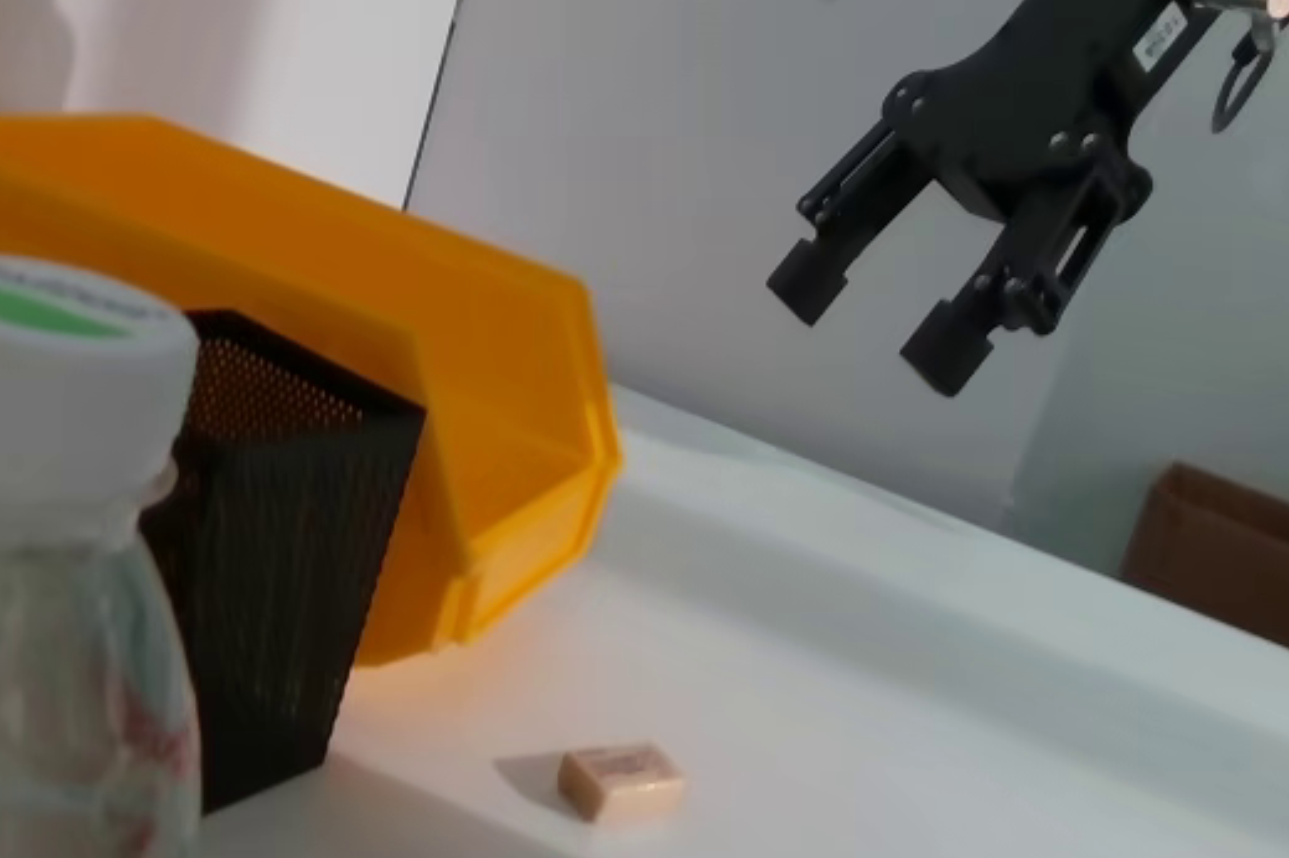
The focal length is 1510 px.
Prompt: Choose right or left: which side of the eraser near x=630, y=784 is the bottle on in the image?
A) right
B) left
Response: B

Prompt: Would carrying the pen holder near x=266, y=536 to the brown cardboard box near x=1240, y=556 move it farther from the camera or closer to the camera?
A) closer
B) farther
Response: B

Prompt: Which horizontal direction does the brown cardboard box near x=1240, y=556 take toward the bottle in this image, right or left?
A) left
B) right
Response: A

